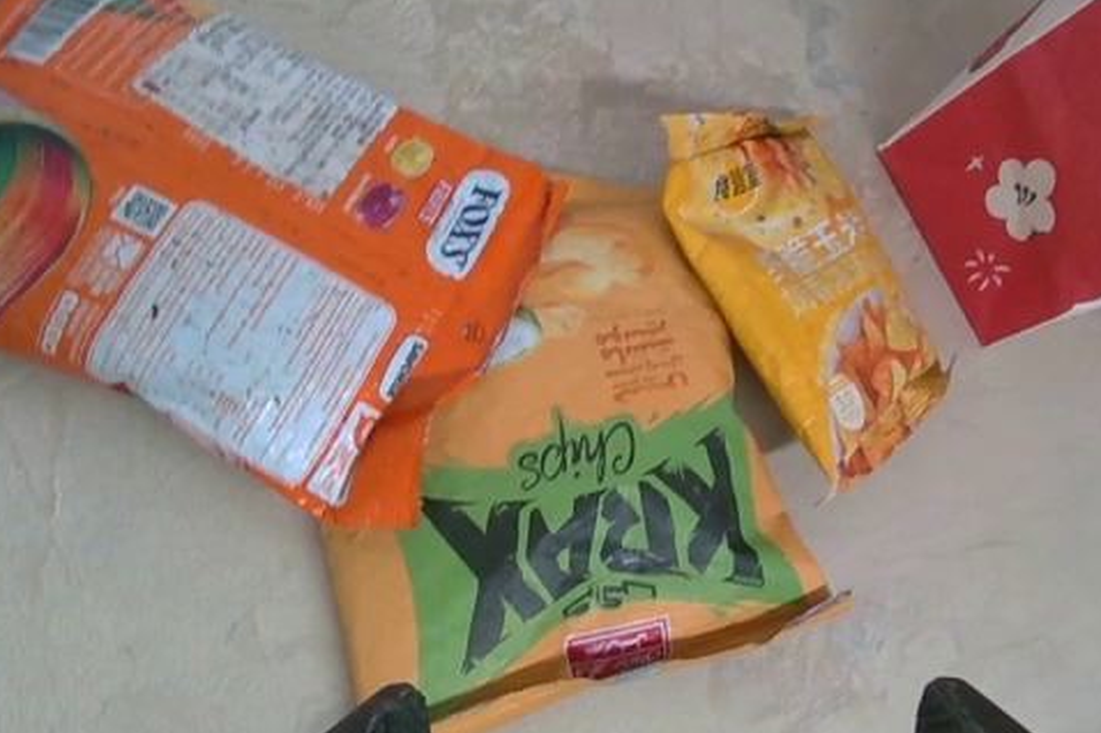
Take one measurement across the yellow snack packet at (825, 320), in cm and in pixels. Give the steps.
Actual span ≈ 14.6 cm
Edge pixels: (706, 113), (898, 446)
Apparent span = √((898 - 706)² + (446 - 113)²) = 384 px
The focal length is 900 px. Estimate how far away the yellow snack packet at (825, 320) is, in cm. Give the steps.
Distance from the camera = focal length · actual span / apparent span = 900 · 14.6 / 384 = 34.2 cm
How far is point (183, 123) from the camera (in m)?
0.249
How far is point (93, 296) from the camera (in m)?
0.226
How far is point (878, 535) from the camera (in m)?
0.369
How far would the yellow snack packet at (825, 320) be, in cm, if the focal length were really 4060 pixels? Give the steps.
Distance from the camera = focal length · actual span / apparent span = 4060 · 14.6 / 384 = 154.4 cm
